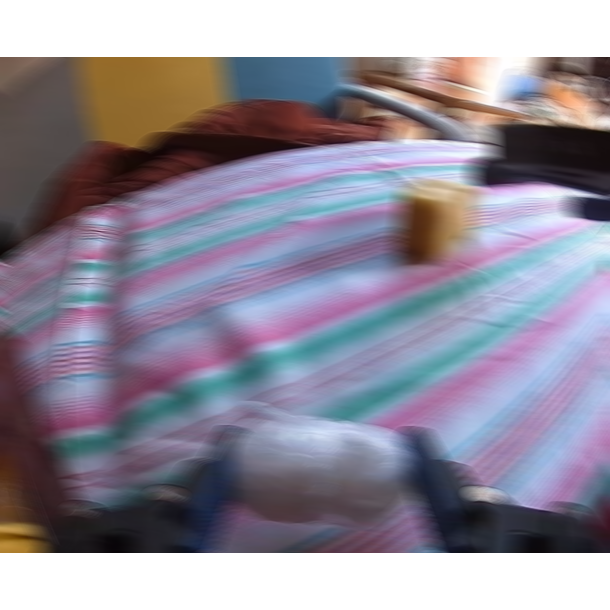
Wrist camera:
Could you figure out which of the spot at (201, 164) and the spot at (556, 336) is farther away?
spot at (201, 164)
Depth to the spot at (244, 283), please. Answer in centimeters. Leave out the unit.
21.9
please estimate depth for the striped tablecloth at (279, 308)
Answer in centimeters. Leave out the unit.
20.6
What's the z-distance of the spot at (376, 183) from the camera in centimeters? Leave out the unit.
32.8
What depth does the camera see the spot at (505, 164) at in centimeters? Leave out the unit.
11.0
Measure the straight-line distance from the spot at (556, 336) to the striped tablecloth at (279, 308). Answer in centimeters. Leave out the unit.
21.2
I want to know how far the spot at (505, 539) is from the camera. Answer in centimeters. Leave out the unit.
4.3
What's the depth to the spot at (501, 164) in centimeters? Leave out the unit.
11.1
